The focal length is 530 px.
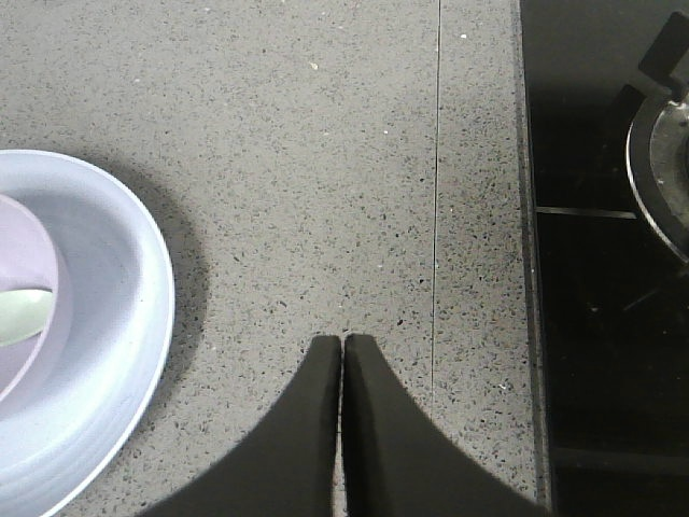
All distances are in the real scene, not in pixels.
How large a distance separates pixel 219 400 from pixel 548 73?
309 mm

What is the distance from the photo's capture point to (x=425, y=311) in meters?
0.305

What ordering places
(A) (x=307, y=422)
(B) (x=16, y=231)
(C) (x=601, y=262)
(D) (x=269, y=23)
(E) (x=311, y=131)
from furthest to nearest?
(D) (x=269, y=23)
(E) (x=311, y=131)
(C) (x=601, y=262)
(B) (x=16, y=231)
(A) (x=307, y=422)

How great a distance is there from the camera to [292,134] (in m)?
0.367

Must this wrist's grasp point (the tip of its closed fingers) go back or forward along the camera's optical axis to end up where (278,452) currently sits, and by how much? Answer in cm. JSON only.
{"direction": "back", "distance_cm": 4.9}

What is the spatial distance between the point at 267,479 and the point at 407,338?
0.240 metres

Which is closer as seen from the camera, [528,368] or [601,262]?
[528,368]

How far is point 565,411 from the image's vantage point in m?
0.278

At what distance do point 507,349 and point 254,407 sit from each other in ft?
0.463

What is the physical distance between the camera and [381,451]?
72 millimetres

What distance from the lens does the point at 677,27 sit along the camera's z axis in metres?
0.356

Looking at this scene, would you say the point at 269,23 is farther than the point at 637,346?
Yes

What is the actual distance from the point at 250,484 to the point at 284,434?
13 mm

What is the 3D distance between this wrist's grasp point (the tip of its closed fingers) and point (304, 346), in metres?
0.182

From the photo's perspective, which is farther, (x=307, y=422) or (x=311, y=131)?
(x=311, y=131)

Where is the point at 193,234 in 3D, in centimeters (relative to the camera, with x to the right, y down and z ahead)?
(-9.5, -0.4, 33.4)

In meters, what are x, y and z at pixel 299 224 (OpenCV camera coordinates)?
(-0.029, -0.010, 0.334)

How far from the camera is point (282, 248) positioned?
12.88 inches

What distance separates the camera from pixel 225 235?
1.093 ft

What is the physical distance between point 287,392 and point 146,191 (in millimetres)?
293

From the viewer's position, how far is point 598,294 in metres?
0.306

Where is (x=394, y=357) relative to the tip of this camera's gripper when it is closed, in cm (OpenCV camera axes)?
(2.7, 3.5, 17.4)

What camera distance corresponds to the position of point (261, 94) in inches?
15.13

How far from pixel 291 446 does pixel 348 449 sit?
1.17 inches

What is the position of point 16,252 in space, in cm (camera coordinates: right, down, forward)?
(-18.8, 0.7, 30.6)

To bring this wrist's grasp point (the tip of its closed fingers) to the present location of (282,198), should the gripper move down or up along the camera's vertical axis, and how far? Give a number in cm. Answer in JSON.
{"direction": "up", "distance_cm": 5.7}

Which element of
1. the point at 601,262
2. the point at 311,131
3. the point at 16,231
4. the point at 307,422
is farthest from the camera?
the point at 311,131
